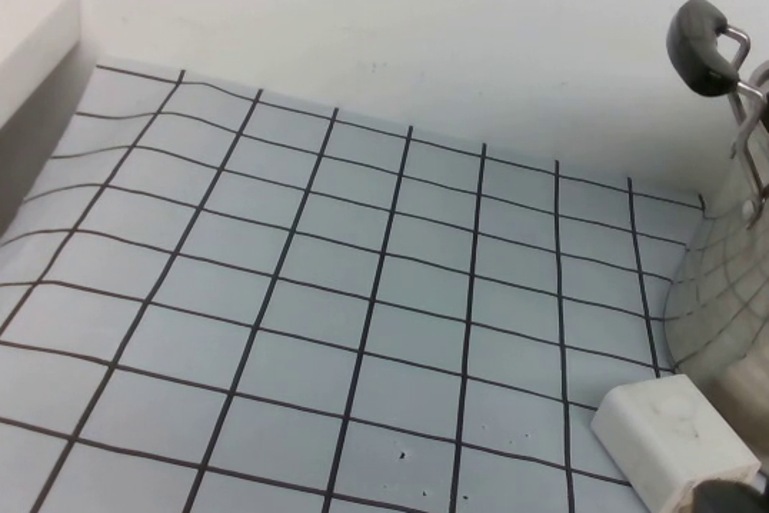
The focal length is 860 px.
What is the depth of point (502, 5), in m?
0.57
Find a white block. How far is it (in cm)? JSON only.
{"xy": [671, 442], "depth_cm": 40.8}
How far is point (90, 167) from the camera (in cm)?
51.9
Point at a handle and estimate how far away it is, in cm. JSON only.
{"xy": [696, 27], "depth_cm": 49.1}
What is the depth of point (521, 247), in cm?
55.9
